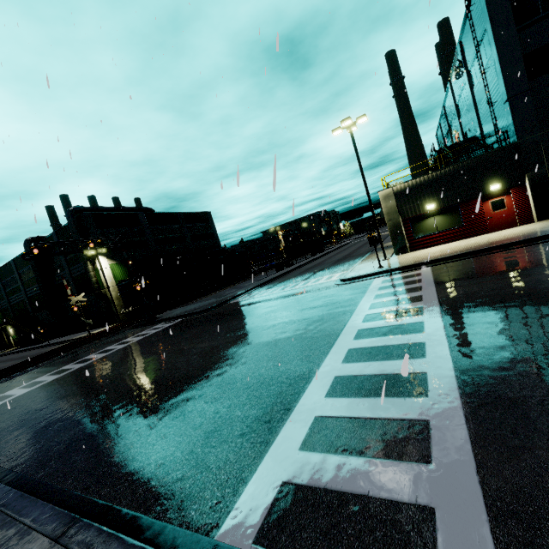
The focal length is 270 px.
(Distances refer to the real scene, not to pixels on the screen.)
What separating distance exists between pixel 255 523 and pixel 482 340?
5.54 meters

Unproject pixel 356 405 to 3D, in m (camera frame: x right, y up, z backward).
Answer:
(1.49, -2.38, -5.00)

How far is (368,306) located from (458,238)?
1233 cm

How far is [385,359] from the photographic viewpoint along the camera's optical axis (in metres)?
6.30

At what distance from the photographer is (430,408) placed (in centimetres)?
436

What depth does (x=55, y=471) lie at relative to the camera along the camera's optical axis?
231 inches

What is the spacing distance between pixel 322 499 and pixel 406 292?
30.4 feet

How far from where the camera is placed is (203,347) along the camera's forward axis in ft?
40.0

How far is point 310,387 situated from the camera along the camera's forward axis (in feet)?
20.0

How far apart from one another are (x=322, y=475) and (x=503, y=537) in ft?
6.33

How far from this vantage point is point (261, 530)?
10.6ft

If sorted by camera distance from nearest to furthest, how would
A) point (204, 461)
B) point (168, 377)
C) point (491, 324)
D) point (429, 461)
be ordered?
1. point (429, 461)
2. point (204, 461)
3. point (491, 324)
4. point (168, 377)

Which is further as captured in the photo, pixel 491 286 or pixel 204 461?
pixel 491 286

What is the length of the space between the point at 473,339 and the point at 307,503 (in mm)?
4968

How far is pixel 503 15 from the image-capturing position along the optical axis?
15352mm

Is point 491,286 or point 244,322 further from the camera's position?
point 244,322

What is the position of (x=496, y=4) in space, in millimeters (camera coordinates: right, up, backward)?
(12445, 15141, -15406)

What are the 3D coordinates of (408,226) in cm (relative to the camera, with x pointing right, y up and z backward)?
(969, 350, -1981)

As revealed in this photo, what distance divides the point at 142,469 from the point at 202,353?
6.33 meters

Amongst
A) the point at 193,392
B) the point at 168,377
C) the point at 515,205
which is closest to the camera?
the point at 193,392

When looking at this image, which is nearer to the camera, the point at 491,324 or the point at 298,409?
the point at 298,409

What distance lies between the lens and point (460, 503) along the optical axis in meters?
2.88

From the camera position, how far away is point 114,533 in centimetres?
347
